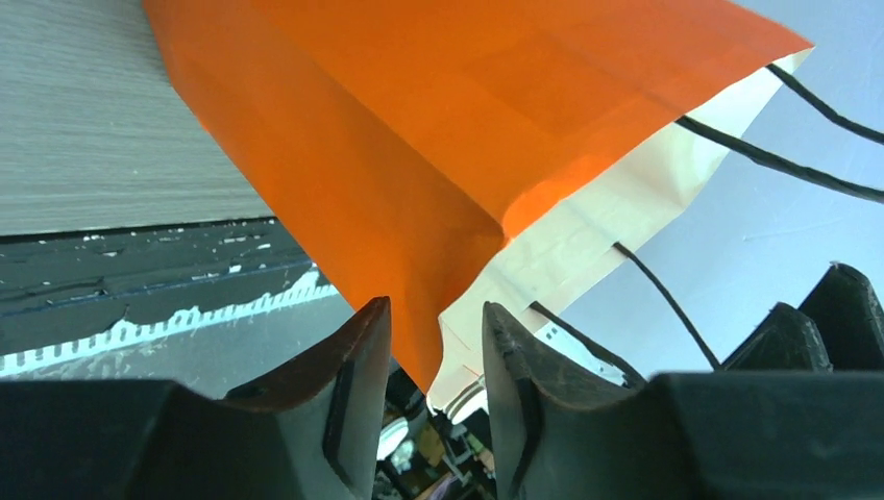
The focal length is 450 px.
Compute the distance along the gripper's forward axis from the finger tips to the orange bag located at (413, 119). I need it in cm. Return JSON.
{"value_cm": 2.2}
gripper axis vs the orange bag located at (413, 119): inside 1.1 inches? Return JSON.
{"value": false}
